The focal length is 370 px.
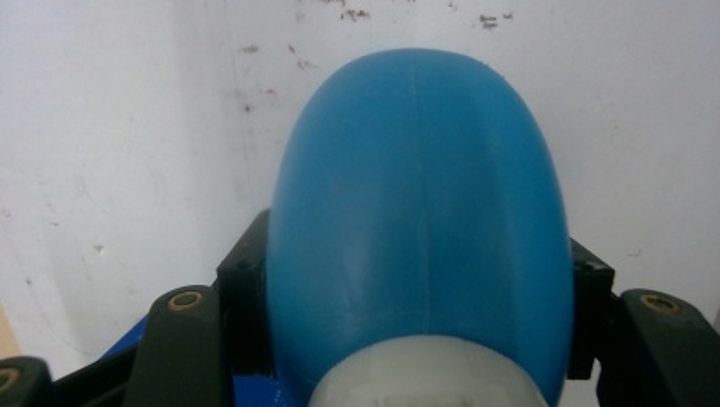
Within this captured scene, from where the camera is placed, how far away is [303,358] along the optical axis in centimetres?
6.5

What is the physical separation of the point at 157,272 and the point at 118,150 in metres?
0.086

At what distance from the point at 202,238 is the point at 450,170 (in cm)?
21.4

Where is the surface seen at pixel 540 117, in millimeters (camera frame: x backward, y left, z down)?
(-200, -98, -47)

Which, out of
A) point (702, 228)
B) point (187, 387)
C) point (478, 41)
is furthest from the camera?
point (702, 228)

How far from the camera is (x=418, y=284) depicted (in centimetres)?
6.3

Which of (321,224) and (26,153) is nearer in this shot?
(321,224)

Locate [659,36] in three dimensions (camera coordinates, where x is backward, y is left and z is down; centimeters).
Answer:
(-18.3, -15.0, -8.4)

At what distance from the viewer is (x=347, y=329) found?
2.44 inches

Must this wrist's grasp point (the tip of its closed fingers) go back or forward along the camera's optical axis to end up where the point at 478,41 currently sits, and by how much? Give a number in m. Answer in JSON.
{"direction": "forward", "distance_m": 0.076}

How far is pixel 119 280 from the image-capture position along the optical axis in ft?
0.854

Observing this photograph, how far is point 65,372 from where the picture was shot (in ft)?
0.975

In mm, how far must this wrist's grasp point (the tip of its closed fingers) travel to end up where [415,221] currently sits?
48

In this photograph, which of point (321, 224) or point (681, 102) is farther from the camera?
point (681, 102)

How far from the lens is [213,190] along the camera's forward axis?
230 mm

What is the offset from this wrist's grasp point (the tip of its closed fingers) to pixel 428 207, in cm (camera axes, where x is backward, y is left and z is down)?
(4.7, -0.3, -0.7)

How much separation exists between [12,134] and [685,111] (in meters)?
0.390

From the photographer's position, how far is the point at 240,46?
0.199 meters

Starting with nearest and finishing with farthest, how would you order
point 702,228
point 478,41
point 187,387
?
1. point 187,387
2. point 478,41
3. point 702,228

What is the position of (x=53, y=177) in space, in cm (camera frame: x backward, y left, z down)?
(-23.6, 19.8, -1.7)

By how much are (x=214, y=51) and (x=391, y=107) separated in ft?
0.548

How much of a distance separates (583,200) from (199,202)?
234 mm

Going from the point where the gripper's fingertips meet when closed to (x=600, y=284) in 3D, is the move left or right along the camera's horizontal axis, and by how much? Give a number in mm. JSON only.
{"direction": "right", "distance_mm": 41}

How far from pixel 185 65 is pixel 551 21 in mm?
194

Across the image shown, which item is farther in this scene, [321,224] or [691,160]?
[691,160]

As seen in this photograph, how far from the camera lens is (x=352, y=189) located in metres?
0.068

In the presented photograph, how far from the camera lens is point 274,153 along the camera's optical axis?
0.218 meters
